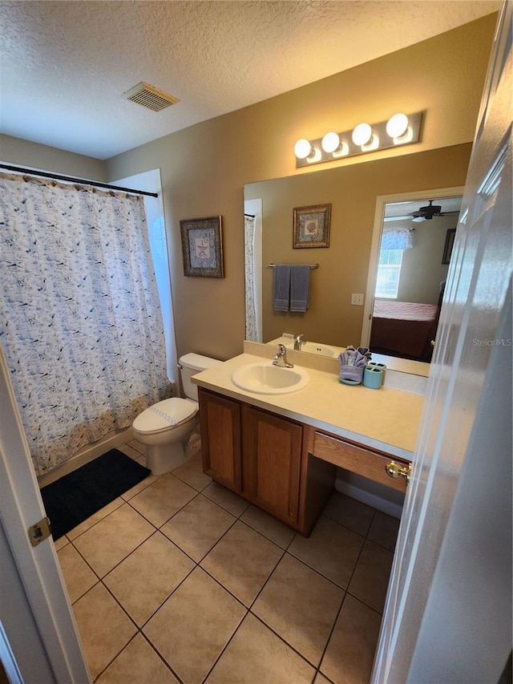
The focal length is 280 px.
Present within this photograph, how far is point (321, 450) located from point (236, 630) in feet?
2.73

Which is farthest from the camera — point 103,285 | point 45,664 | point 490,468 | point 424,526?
point 103,285

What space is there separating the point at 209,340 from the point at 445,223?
1719 millimetres

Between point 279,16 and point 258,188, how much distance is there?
2.38 ft

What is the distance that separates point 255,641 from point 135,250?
8.03 feet

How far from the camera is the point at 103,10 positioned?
1.04 meters

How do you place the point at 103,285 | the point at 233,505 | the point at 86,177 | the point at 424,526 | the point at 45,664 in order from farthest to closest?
the point at 86,177 > the point at 103,285 > the point at 233,505 > the point at 45,664 > the point at 424,526

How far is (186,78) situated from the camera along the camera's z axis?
140cm

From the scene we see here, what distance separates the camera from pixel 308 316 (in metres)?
1.72

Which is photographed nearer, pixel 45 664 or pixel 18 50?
pixel 45 664

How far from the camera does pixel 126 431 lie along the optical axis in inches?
94.7

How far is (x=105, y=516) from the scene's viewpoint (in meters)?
1.71

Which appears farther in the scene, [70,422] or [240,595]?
[70,422]

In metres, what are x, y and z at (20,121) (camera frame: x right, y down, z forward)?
(-1.54, -1.44, 1.81)

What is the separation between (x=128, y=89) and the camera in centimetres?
150

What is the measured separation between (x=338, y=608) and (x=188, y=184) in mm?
2666

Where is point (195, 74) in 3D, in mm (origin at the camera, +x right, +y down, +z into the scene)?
(-299, -1322, 1367)

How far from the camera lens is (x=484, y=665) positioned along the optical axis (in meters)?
0.26

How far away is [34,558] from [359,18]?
79.5 inches

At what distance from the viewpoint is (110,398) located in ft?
7.39

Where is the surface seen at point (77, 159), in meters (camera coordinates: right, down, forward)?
(-1.55, -1.58, 2.40)

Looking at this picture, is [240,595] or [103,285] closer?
[240,595]

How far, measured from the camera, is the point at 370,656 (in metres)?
1.10
